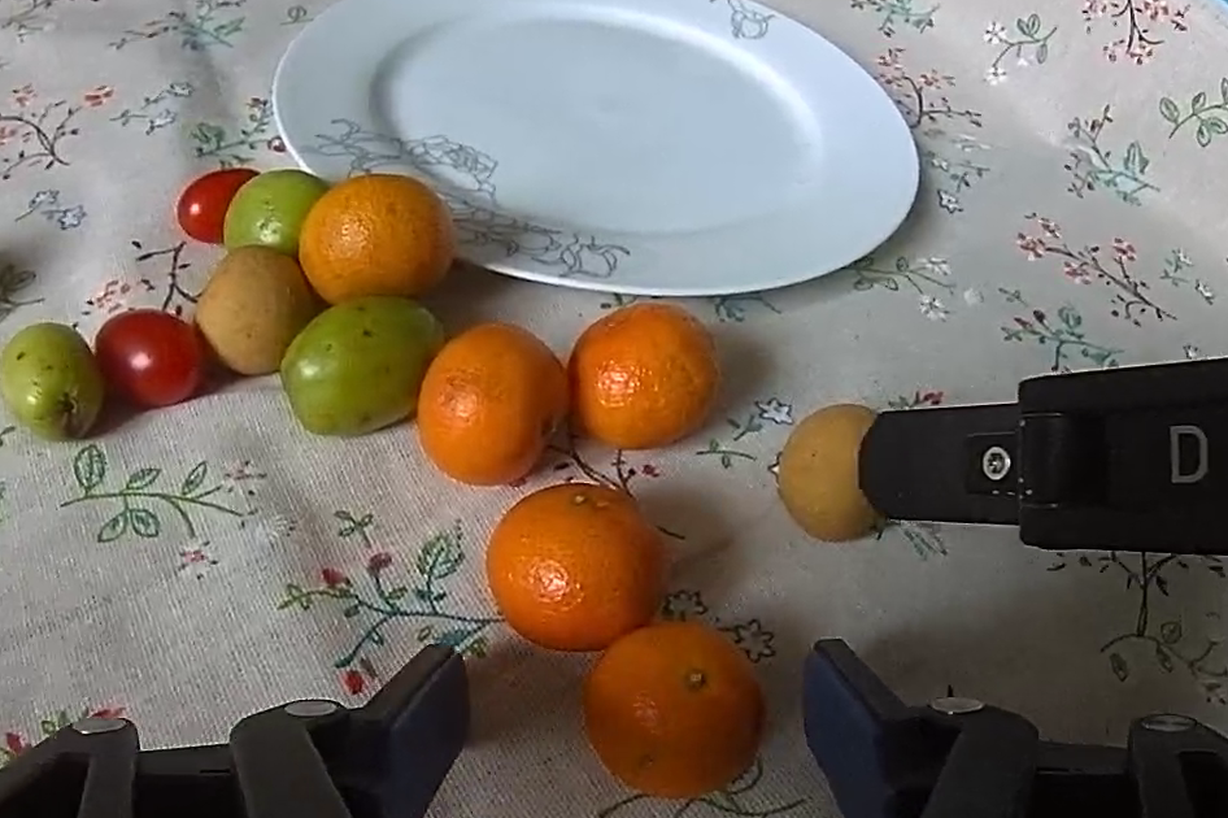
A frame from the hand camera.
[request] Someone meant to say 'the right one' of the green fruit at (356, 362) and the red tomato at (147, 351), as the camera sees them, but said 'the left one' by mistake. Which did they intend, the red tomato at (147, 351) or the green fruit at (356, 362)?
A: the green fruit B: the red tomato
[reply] A
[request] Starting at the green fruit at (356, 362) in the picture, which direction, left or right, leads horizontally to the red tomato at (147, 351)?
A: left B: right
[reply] A
